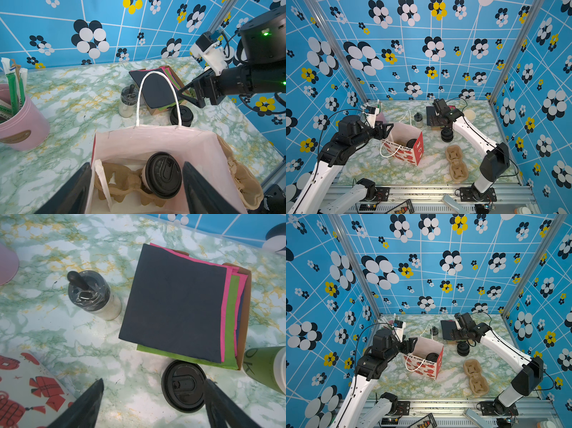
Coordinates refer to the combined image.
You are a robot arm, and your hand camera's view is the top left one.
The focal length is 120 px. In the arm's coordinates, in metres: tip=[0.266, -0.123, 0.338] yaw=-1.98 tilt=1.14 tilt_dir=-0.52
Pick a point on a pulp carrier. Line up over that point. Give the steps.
Pulp carrier: at (118, 178)
Spot straight below the gripper: (111, 189)
Error right in the picture ~ 0.023 m
Error up in the picture ~ 0.030 m
Picture right, in the arm's axes = (cos(yaw), sin(yaw)) = (cos(-1.98), sin(-1.98)) = (-0.398, -0.917)
Picture up, in the arm's axes = (-sin(yaw), cos(yaw)) = (0.917, -0.398)
Move = error right * picture right + error up * picture up = 0.023 * (-0.398, -0.917) + 0.030 * (0.917, -0.398) = (0.018, -0.033) m
Target = tip + move = (0.266, -0.123) + (0.018, -0.033) = (0.284, -0.156) m
Distance to move = sqrt(0.018**2 + (-0.033)**2) = 0.038 m
Lined up to begin with (within 0.02 m)? 0.038 >= 0.02, so no
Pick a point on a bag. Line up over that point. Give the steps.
Bag: at (161, 129)
Spot straight below the gripper: (111, 189)
Error right in the picture ~ 0.064 m
Error up in the picture ~ 0.069 m
Picture right, in the arm's axes = (cos(yaw), sin(yaw)) = (cos(-1.98), sin(-1.98)) = (-0.398, -0.917)
Picture up, in the arm's axes = (-sin(yaw), cos(yaw)) = (0.917, -0.398)
Move = error right * picture right + error up * picture up = 0.064 * (-0.398, -0.917) + 0.069 * (0.917, -0.398) = (0.038, -0.086) m
Target = tip + move = (0.266, -0.123) + (0.038, -0.086) = (0.304, -0.209) m
Distance to move = sqrt(0.038**2 + (-0.086)**2) = 0.094 m
Lined up to begin with (within 0.02 m)? 0.094 >= 0.02, so no
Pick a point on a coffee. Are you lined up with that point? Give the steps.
Coffee: at (161, 175)
Spot straight below the gripper: (111, 189)
Error right in the picture ~ 0.104 m
Error up in the picture ~ 0.022 m
Picture right, in the arm's axes = (cos(yaw), sin(yaw)) = (cos(-1.98), sin(-1.98)) = (-0.398, -0.917)
Picture up, in the arm's axes = (-sin(yaw), cos(yaw)) = (0.917, -0.398)
Move = error right * picture right + error up * picture up = 0.104 * (-0.398, -0.917) + 0.022 * (0.917, -0.398) = (-0.021, -0.104) m
Target = tip + move = (0.266, -0.123) + (-0.021, -0.104) = (0.245, -0.227) m
Distance to move = sqrt((-0.021)**2 + (-0.104)**2) = 0.106 m
Lined up (within 0.02 m)? 0.106 >= 0.02, so no
